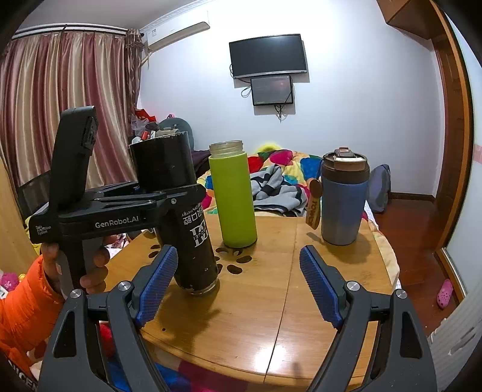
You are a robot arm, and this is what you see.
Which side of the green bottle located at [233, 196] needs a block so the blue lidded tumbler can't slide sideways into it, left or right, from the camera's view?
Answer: right
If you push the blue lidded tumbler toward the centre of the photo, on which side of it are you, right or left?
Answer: right
